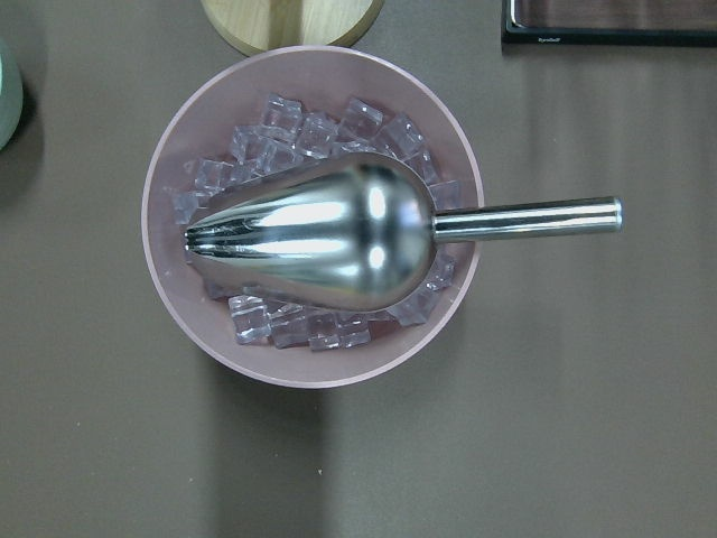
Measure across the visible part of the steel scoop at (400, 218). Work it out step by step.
Physical size ≈ 7.4 cm
Opposite edges: (380, 155), (420, 281)
Apparent size = √((420 − 380)² + (281 − 155)²) = 132 px
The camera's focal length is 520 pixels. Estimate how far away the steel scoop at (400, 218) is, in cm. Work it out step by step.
Distance from the camera = focal length × physical size ÷ apparent size = 520 × 7.4 ÷ 132 = 29.2 cm
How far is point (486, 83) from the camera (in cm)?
39.4
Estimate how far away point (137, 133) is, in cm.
40.6
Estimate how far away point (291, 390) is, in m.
0.39
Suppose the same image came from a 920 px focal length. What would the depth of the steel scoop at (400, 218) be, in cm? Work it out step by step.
Distance from the camera = focal length × physical size ÷ apparent size = 920 × 7.4 ÷ 132 = 51.6 cm
